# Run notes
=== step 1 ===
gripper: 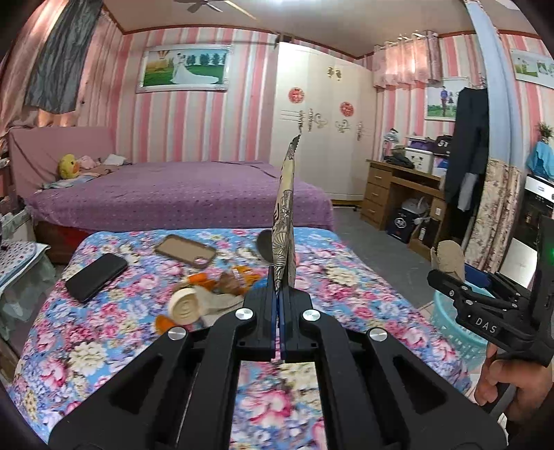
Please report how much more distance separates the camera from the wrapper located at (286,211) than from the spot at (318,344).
~0.06 meters
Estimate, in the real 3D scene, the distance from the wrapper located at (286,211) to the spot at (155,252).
~0.43 meters
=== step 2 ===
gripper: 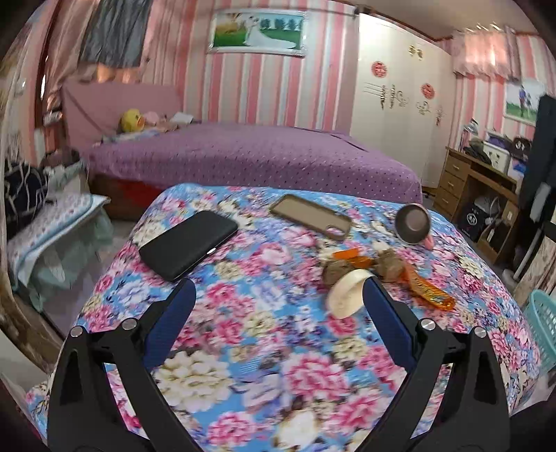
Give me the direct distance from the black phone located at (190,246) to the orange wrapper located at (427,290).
~0.35 meters
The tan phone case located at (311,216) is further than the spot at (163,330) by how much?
~0.33 meters
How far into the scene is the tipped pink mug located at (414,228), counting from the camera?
~0.36 meters
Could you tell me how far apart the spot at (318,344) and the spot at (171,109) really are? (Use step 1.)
~3.14 meters
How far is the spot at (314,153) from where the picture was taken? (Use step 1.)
~2.61 meters
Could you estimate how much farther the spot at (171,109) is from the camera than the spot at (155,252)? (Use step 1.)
~1.94 meters
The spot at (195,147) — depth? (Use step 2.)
~1.00 meters
